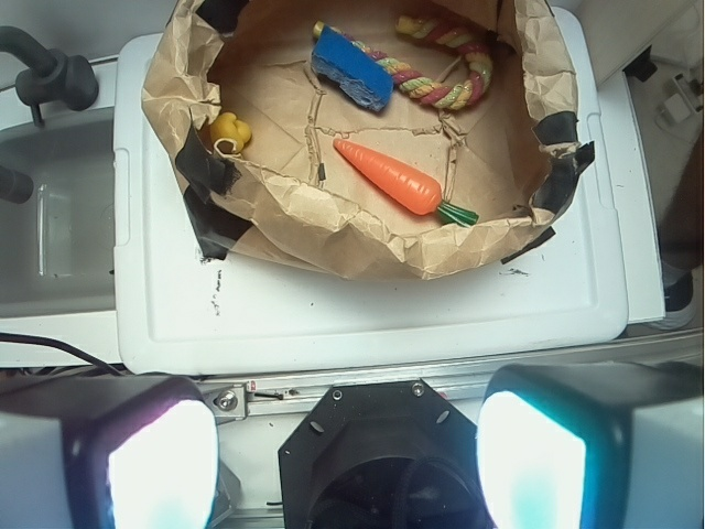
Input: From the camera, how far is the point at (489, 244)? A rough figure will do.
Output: Along the camera's viewing axis, the point at (489, 244) is 0.18 m out.
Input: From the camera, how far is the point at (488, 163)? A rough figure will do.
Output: Along the camera's viewing axis, the point at (488, 163) is 0.27 m out.
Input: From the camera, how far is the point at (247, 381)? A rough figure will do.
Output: Along the camera's viewing axis, the point at (247, 381) is 0.28 m out.
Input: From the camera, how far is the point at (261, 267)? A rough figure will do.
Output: Along the camera's viewing axis, the point at (261, 267) is 0.28 m out.
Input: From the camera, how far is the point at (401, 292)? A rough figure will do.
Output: Along the camera's viewing axis, the point at (401, 292) is 0.28 m out.
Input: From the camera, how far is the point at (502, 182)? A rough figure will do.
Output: Along the camera's viewing axis, the point at (502, 182) is 0.26 m out.
